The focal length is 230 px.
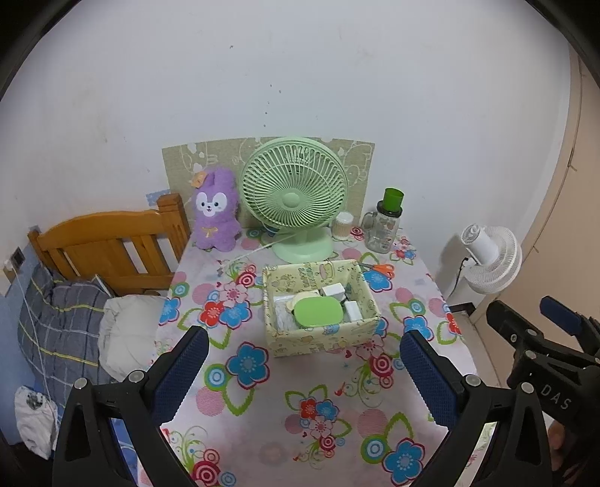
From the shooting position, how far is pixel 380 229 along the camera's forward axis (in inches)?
23.57

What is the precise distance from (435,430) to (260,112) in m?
0.80

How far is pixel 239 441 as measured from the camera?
0.29 m

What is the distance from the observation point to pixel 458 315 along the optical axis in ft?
4.40

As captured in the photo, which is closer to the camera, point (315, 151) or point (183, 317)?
point (315, 151)

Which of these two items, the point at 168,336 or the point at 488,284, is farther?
the point at 488,284

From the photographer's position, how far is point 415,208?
73.4 centimetres

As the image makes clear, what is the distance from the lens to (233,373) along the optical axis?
0.38m

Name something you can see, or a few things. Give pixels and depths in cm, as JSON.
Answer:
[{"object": "floral table", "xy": [262, 431], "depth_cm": 30.8}]

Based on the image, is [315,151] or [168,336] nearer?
[315,151]

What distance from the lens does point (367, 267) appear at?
0.61 metres

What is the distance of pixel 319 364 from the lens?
0.41 metres

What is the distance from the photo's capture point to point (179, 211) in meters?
0.60

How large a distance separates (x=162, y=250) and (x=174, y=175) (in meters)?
0.30

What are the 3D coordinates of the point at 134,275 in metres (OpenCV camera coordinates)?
(-0.690, 0.055, 0.762)

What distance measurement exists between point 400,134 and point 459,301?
4.009ft

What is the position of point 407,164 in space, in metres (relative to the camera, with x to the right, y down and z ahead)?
(0.322, -0.303, 0.615)

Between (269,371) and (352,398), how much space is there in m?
0.16
